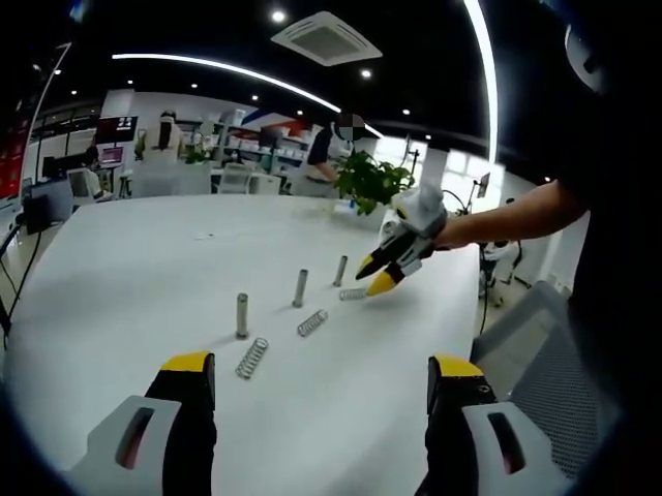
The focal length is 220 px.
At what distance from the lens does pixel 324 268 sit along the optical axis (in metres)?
0.462

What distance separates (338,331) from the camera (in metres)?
0.282

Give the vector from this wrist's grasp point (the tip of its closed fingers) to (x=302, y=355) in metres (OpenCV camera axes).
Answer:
(-0.032, 0.053, 0.111)

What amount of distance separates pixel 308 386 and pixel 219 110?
537.8cm

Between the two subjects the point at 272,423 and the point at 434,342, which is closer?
the point at 272,423

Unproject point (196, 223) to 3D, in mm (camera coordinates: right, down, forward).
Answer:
(-379, -94, 544)

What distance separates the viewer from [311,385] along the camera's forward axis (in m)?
0.190

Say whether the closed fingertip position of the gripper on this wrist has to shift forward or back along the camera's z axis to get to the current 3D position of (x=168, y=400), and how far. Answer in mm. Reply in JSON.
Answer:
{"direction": "back", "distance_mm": 64}

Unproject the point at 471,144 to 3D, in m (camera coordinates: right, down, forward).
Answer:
(3.440, -2.694, 3.890)

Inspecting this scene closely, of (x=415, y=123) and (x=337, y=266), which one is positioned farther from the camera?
(x=415, y=123)

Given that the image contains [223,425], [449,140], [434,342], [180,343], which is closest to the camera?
[223,425]

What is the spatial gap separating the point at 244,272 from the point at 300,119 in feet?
18.447

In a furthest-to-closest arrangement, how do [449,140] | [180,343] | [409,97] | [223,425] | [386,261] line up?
1. [449,140]
2. [409,97]
3. [386,261]
4. [180,343]
5. [223,425]

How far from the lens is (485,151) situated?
144.63 inches

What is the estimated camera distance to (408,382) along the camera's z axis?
8.26 inches

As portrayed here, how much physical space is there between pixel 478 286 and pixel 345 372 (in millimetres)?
575

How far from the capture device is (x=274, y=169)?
13.706 feet

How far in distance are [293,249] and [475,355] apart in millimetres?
461

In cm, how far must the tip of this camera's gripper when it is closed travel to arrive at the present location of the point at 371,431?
11.1

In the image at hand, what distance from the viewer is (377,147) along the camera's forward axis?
526.9cm

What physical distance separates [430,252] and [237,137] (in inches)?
202.79

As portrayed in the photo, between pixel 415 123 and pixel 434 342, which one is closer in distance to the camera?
pixel 434 342

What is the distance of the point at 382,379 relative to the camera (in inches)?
8.32

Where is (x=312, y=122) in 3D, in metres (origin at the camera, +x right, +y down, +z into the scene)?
(-0.381, -3.487, 4.916)

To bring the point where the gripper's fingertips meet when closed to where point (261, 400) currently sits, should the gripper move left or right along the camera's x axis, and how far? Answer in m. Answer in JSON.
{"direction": "left", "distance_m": 0.063}

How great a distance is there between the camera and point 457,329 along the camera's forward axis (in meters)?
0.331

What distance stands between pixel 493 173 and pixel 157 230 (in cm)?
567.7
